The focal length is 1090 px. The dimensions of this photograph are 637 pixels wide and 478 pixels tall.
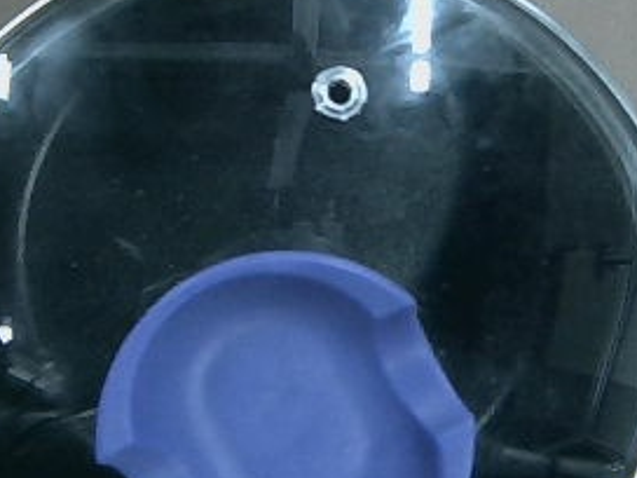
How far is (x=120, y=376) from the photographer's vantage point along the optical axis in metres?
0.190

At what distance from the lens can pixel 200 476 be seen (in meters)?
0.196

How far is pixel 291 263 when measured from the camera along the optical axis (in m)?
0.183

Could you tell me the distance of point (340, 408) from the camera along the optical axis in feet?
0.634

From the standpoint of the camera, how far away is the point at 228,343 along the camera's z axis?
191 mm

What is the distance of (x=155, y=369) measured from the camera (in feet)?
0.626

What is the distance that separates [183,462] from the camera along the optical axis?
19.5cm

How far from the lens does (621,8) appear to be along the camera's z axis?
30.7cm
